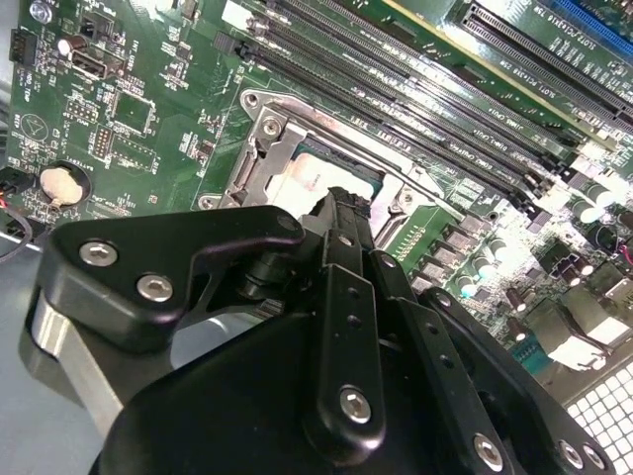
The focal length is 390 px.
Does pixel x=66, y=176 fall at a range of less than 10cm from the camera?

nope

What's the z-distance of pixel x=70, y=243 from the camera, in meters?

about 0.069m

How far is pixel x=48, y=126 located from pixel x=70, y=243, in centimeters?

about 14.4cm

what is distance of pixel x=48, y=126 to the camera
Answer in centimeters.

about 17.8cm

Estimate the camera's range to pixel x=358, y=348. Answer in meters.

about 0.075m

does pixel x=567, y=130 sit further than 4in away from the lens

yep

